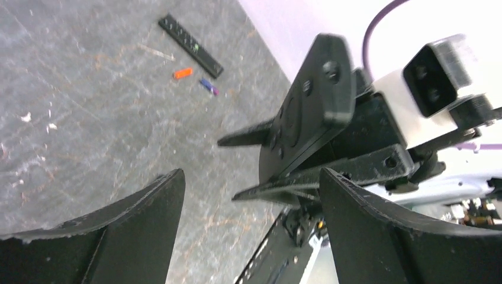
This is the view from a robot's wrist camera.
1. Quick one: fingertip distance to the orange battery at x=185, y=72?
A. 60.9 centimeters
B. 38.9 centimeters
B.
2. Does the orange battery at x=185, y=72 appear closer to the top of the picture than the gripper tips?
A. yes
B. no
A.
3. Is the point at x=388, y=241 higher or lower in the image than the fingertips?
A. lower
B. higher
A.
